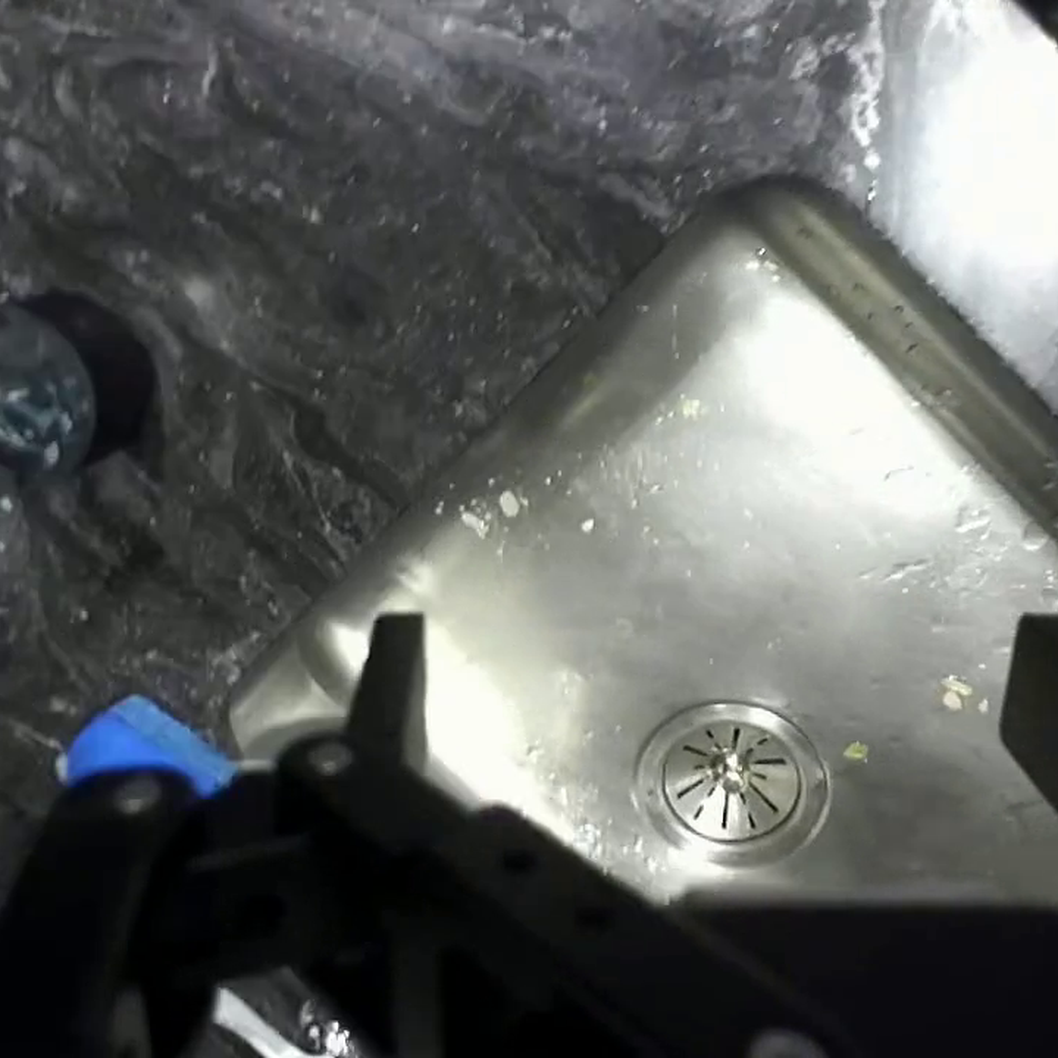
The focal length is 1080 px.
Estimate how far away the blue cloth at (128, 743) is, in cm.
52.5
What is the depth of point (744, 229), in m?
0.411
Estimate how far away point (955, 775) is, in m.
0.450
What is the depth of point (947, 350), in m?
0.412
